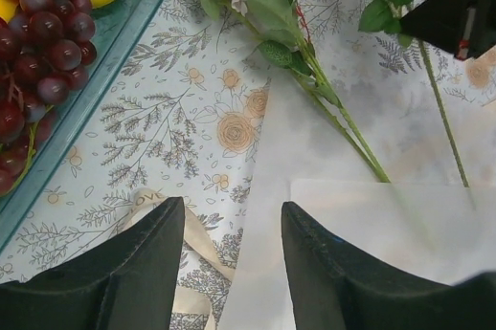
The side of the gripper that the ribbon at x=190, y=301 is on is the left.
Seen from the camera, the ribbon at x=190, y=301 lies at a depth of 13.8 inches.
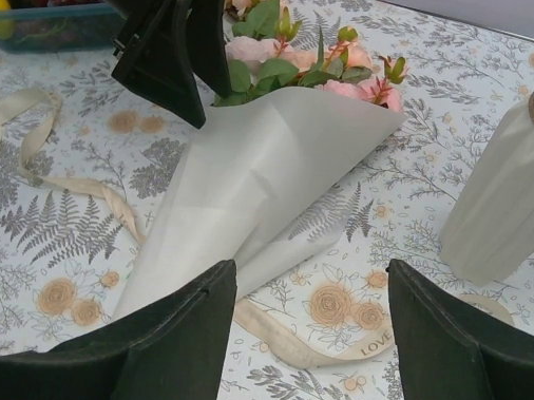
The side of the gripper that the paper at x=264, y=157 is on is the left.
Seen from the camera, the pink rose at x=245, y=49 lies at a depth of 19.1 inches.
